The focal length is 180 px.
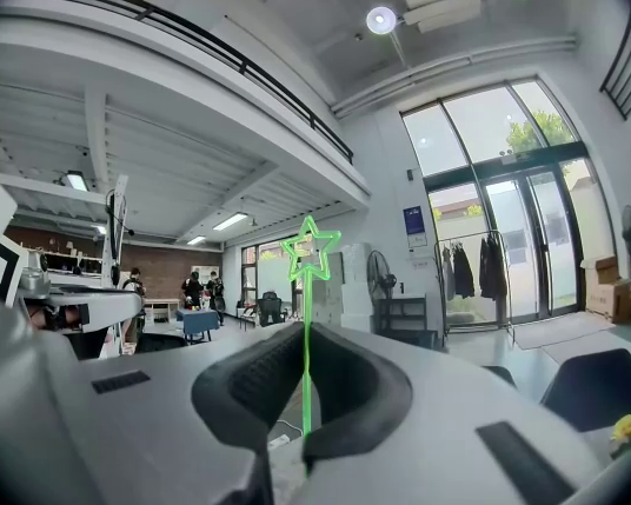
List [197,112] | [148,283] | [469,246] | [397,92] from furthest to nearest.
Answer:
[148,283] → [397,92] → [469,246] → [197,112]

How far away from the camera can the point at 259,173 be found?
2.086 metres

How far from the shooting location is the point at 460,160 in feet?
8.065

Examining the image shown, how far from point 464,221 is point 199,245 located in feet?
22.513

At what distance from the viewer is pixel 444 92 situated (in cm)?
237.2

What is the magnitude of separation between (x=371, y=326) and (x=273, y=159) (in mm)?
2612

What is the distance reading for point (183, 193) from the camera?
98.74 inches

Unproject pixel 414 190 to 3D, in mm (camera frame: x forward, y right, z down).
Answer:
(2772, 1753, -1067)

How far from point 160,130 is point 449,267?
3965mm

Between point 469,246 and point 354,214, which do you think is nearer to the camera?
point 469,246

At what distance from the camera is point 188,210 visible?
317.7 centimetres

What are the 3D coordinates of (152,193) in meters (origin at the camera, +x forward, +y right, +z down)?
(2.300, -2.817, -0.963)

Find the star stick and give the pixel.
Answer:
(311, 247)

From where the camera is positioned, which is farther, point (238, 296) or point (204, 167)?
point (238, 296)

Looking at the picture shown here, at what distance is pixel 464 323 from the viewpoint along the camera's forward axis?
2418mm

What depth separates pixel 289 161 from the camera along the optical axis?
171.0 centimetres

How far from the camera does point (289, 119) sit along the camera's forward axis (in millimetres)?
1454

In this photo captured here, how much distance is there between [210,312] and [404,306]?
363.4 cm
